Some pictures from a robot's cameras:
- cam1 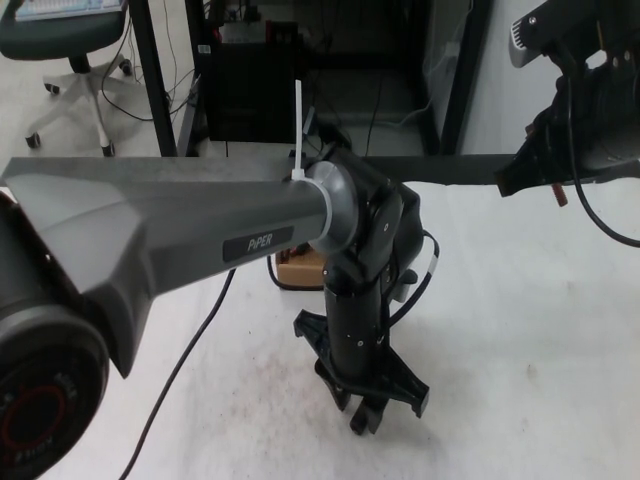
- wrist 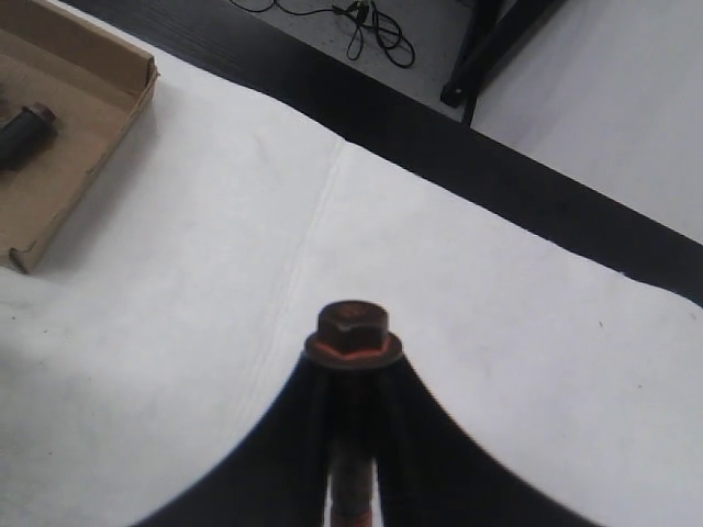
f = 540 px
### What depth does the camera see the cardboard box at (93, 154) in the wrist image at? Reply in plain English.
Roughly 0.352 metres from the viewpoint.

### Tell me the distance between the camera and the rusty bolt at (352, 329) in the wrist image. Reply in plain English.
Depth: 0.108 metres.

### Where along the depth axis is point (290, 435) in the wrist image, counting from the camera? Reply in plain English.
The camera is 0.081 metres from point (290, 435) in the wrist image.

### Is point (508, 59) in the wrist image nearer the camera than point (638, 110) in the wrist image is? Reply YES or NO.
NO.

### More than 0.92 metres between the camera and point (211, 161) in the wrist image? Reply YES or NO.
NO.

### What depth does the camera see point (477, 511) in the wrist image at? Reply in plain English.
Close to 0.062 metres.

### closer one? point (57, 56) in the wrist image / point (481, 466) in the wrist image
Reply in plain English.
Point (481, 466) in the wrist image is the nearer one.

